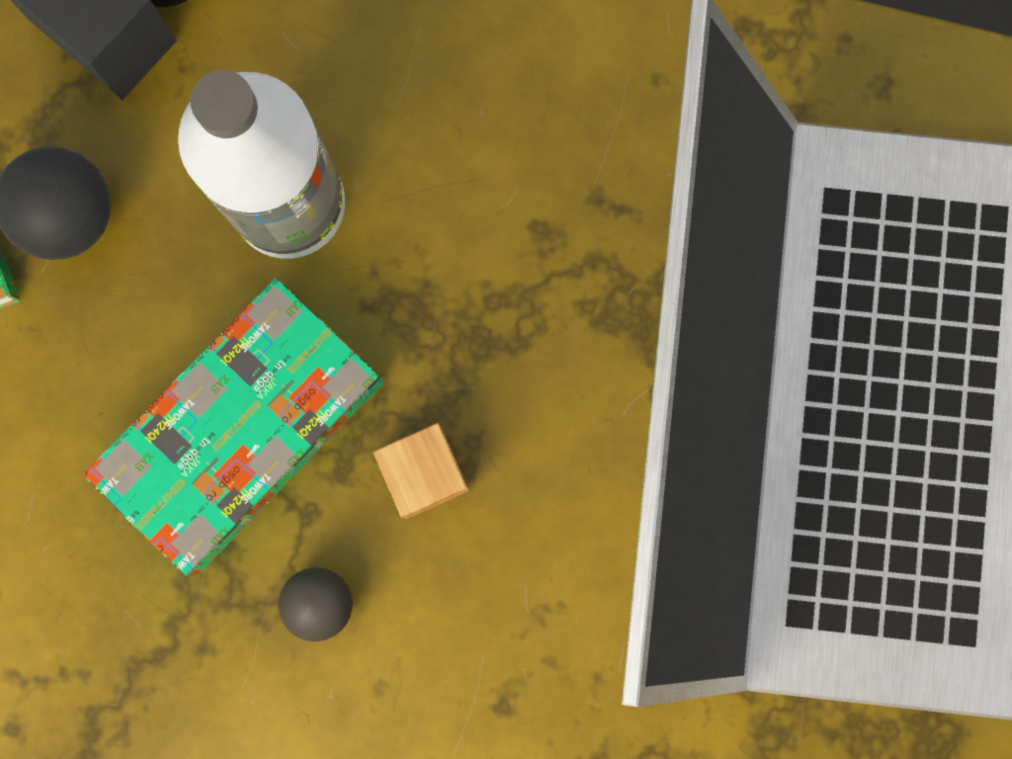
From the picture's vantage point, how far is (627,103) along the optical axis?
96.4 cm

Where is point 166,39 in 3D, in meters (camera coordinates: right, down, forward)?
(-0.207, -0.207, 0.956)

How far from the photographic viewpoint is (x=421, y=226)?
95.7cm

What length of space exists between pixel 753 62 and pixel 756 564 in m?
0.289

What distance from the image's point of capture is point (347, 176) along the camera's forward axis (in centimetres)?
96.1

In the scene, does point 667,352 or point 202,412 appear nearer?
point 667,352

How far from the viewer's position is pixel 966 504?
92.2 centimetres

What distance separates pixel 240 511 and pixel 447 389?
143 millimetres

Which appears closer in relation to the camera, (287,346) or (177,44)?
(287,346)

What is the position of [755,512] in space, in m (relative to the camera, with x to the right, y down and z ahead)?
(0.144, 0.077, 0.906)

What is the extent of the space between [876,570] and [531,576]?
0.202 m

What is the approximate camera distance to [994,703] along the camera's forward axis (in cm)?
90.9

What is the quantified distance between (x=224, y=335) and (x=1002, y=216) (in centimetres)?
46.8

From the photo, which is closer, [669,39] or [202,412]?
[202,412]

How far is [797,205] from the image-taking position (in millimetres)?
944

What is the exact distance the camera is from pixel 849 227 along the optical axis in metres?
0.942

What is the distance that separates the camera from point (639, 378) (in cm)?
94.5
